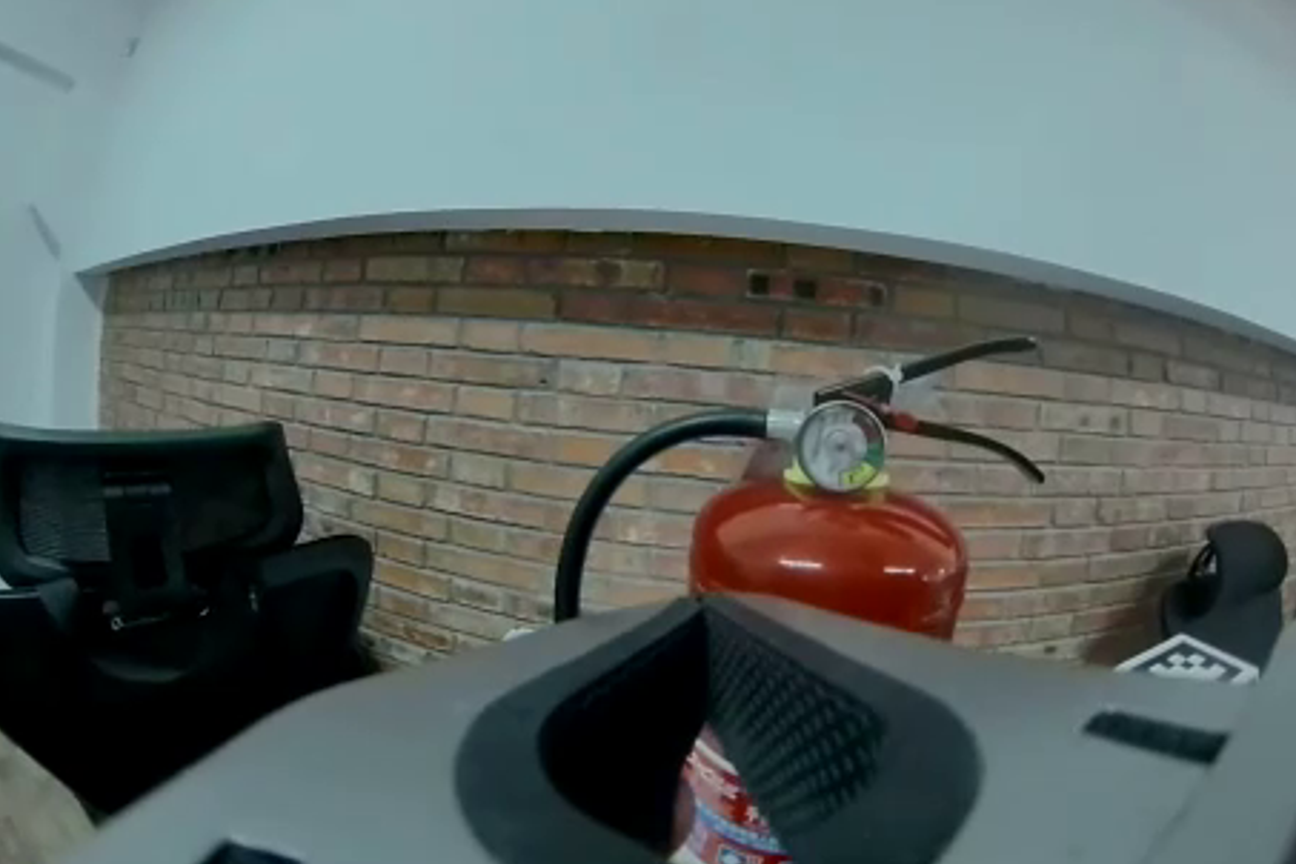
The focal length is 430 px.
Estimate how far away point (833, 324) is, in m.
0.677
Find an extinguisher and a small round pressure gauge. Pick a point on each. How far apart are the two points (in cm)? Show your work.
Extinguisher: at (819, 524), depth ~ 16.0 cm
Small round pressure gauge: at (845, 439), depth ~ 16.9 cm
Gap across the image ~ 3.5 cm
Depth gap = 16.9 - 16.0 = 0.9 cm
Total distance = sqrt(gap across the image**2 + depth gap**2) = sqrt(3.5**2 + 0.9**2) = 3.6 cm
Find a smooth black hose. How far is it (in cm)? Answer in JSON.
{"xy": [710, 424], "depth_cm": 20.6}
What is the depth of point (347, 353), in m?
0.716
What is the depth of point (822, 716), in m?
0.065
